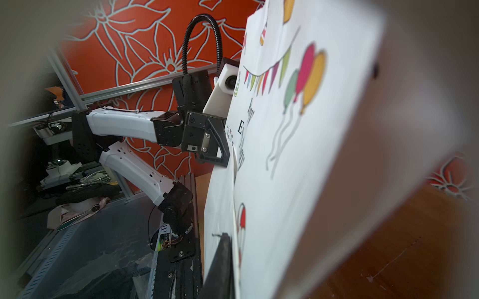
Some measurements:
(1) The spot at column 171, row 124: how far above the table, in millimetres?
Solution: 342 mm
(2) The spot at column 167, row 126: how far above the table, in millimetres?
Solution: 340 mm
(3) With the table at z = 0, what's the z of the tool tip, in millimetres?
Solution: 344 mm
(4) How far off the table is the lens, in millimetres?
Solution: 430 mm
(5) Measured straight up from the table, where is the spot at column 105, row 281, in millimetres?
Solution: 0 mm
